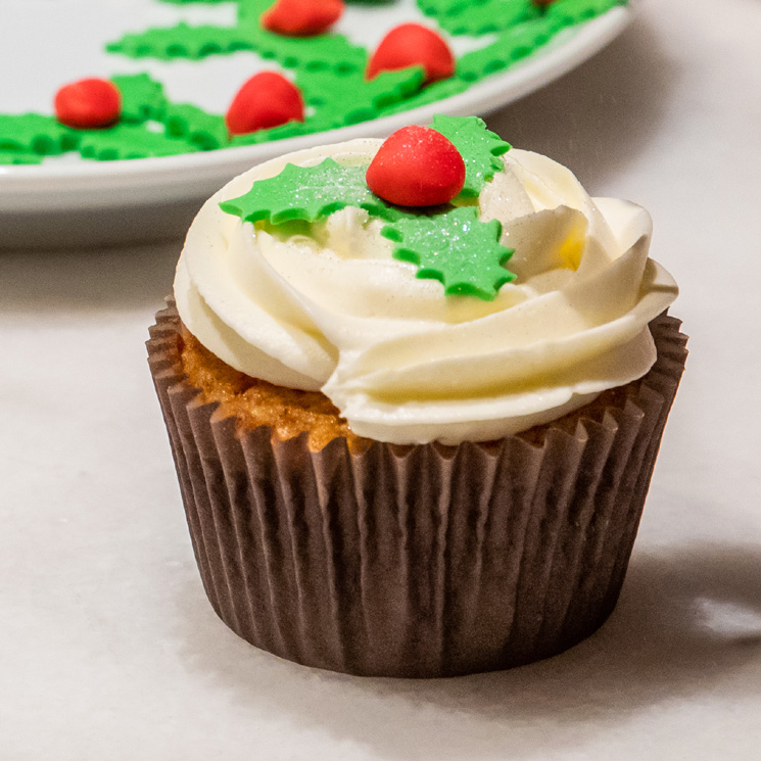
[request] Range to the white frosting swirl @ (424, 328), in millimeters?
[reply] Roughly 214 millimeters
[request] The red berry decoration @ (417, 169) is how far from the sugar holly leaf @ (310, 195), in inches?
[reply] Roughly 0.6 inches
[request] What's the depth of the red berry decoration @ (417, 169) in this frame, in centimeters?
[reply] Roughly 22.2 centimeters
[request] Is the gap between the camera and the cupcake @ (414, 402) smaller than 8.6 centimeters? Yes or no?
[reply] No
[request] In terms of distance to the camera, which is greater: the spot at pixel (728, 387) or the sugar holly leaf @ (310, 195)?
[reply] The spot at pixel (728, 387)
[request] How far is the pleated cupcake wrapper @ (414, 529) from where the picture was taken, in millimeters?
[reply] Roughly 223 millimeters
